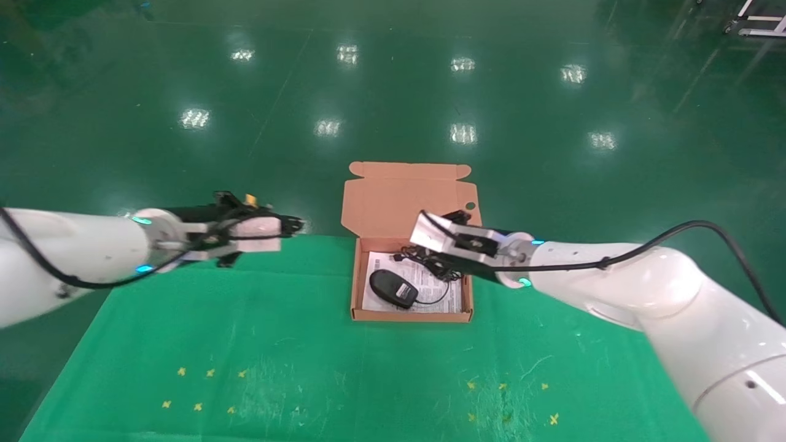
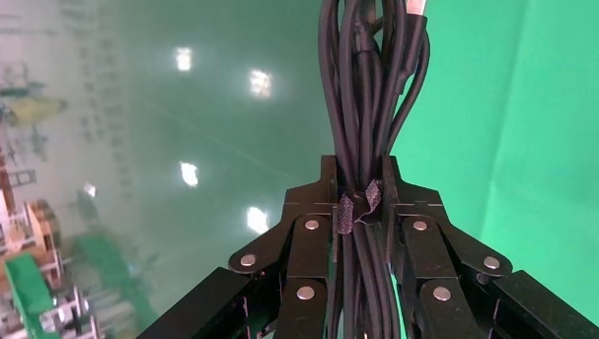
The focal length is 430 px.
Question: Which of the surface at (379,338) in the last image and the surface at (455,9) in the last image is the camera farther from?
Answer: The surface at (455,9) in the last image.

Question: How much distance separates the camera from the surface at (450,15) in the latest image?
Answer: 32.8 cm.

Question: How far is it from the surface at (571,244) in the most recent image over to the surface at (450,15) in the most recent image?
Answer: 20.0 cm.

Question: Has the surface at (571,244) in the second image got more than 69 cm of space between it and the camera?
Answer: No.

